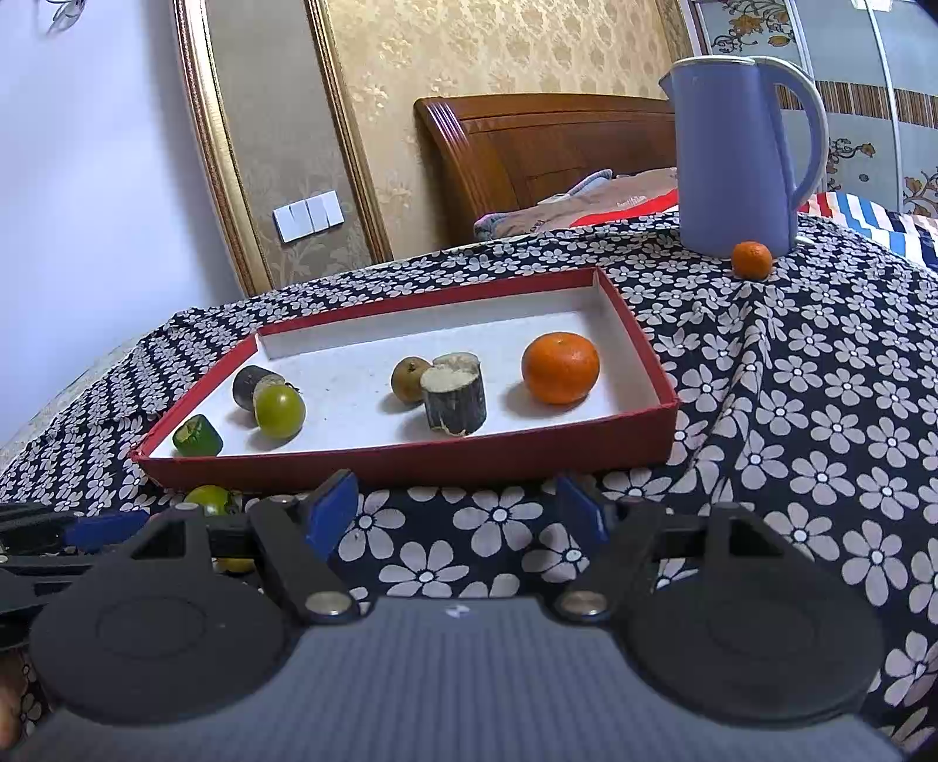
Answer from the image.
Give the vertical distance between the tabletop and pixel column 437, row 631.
around 92 millimetres
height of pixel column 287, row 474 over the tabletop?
around 22 millimetres
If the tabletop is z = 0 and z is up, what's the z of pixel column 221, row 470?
around 26 millimetres
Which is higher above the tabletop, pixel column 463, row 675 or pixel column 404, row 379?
pixel column 463, row 675
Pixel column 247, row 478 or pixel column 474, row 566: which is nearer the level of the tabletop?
pixel column 474, row 566
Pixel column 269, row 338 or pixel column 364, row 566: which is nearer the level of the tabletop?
pixel column 364, row 566
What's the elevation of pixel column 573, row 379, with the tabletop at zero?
around 21 millimetres
